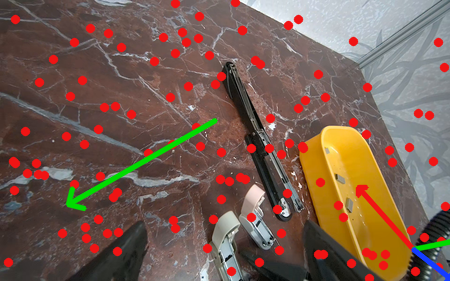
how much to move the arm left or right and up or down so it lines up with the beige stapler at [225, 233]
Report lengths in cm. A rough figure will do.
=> 0 cm to the right; 6 cm down.
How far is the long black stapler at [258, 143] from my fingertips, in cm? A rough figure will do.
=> 20 cm.
